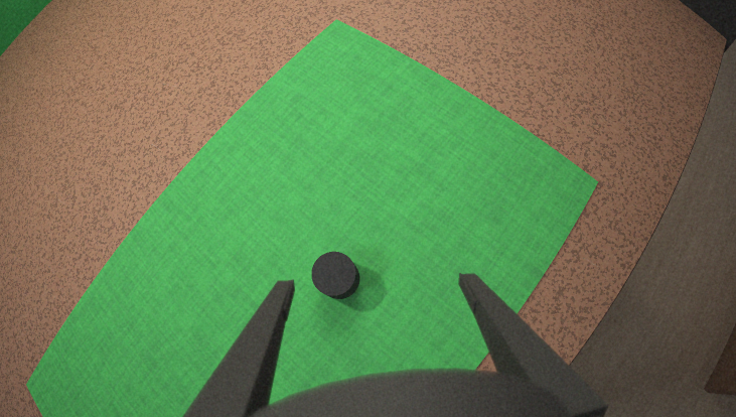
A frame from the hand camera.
<question>Depth to the cap at column 335, row 275, please. Answer in a sentence.</question>
<answer>It's about 12.5 inches away.</answer>
<question>What distance is the spot at pixel column 667, row 114 from the camera at? Tell me briefly.</question>
<answer>About 14.5 inches from the camera.</answer>
<question>The spot at pixel column 667, row 307 — depth? Tell me briefly.</question>
<answer>43.7 inches, roughly.</answer>
<question>How much is the distance from the spot at pixel column 511, row 178 to the cap at column 335, row 275? Answer in a sentence.</question>
<answer>I'd say 7.6 inches.</answer>
<question>What's the depth of the spot at pixel column 511, row 178 in this frame? Tell me briefly.</question>
<answer>14.2 inches, roughly.</answer>
